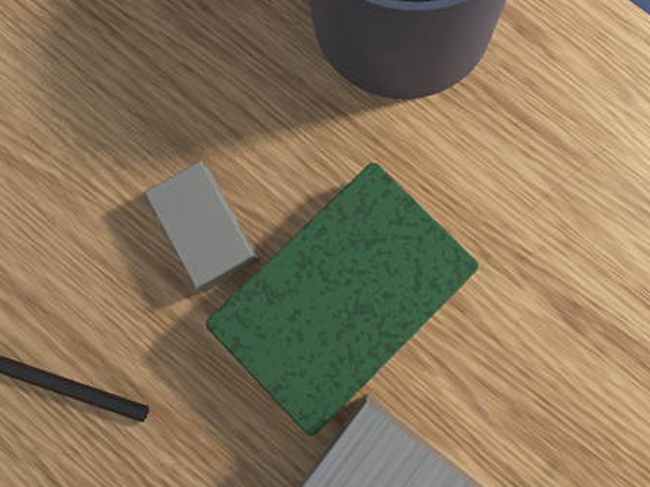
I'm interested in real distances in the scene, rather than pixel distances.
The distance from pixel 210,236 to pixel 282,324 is 0.055 metres.
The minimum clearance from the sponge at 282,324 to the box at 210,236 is 0.008 metres.
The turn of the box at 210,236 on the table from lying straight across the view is 60°.
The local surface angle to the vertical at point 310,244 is 90°.
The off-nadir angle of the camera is 9°.
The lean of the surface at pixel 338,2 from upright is 0°.
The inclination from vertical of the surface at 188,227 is 90°.
